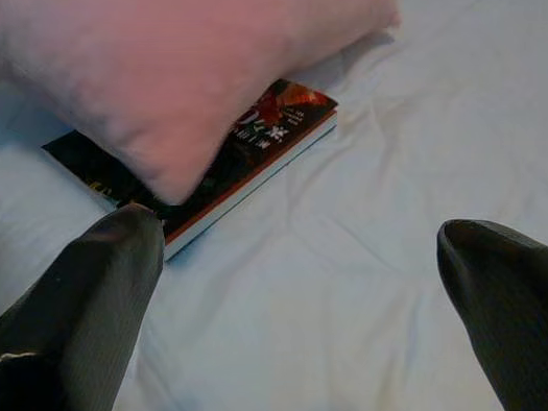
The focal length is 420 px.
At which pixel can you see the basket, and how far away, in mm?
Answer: I don't see the basket anywhere in the frame.
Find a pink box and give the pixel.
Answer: There isn't a pink box in this view.
